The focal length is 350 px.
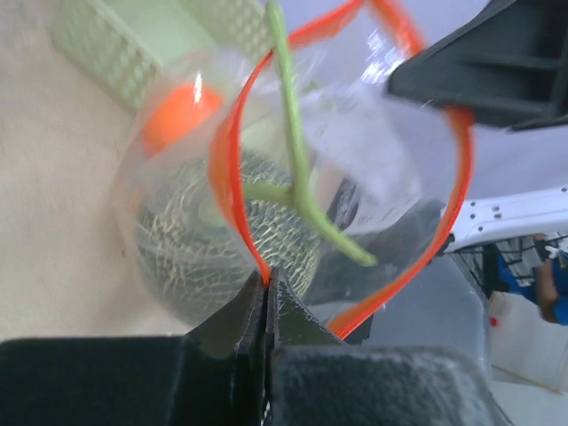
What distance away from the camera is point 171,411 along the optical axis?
0.031 metres

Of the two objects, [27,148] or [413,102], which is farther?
[27,148]

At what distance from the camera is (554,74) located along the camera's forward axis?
16.9 centimetres

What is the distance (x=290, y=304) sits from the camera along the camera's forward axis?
99 millimetres

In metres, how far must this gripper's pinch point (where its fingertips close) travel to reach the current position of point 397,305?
0.510

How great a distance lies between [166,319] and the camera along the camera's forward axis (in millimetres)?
312

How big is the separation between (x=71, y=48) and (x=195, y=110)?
17.1 centimetres

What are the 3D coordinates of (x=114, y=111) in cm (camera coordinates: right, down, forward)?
(-17.2, -10.3, 33.8)

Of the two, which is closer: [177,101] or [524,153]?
[177,101]

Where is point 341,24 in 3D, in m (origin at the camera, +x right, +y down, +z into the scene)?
(0.028, -0.101, 0.181)

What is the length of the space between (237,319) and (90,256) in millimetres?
246

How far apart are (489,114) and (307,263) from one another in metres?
0.127

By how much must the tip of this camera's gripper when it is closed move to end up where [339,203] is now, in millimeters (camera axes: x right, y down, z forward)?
(38, -32, 52)

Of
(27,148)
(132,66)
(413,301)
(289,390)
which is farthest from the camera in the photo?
(413,301)

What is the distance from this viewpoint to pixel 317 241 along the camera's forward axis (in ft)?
0.611

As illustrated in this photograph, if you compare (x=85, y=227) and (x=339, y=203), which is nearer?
(x=339, y=203)

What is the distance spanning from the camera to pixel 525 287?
1244 mm

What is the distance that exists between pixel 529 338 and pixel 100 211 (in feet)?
9.450

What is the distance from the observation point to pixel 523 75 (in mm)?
175

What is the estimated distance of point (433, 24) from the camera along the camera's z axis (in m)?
0.574

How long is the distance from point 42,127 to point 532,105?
0.349 metres

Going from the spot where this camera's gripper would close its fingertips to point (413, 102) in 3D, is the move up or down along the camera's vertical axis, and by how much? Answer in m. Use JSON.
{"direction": "up", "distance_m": 0.085}

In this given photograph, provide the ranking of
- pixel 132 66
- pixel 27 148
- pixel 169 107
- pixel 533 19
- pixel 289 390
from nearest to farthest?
pixel 289 390 → pixel 533 19 → pixel 169 107 → pixel 27 148 → pixel 132 66

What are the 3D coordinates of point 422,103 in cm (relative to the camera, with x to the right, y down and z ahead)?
(7.1, -6.0, 18.2)

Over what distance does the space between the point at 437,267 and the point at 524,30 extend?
2.233 feet

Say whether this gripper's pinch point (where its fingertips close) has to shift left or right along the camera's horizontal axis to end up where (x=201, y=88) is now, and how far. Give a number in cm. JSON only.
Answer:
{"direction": "left", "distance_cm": 5.6}

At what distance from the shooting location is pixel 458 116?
18.7 centimetres
